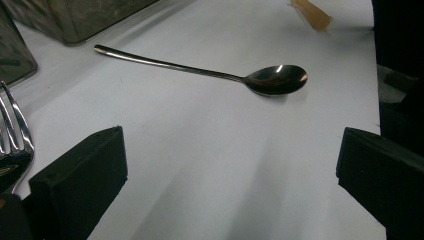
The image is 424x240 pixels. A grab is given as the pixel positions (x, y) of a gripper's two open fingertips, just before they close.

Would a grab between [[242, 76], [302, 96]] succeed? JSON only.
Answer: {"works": false, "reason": "slips"}

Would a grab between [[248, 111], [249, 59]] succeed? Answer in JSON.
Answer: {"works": false, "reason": "slips"}

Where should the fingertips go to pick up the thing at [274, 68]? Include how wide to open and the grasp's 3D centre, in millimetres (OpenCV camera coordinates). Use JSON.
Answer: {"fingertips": [[270, 62], [277, 116]], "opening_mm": 68, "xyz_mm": [54, -29, 189]}

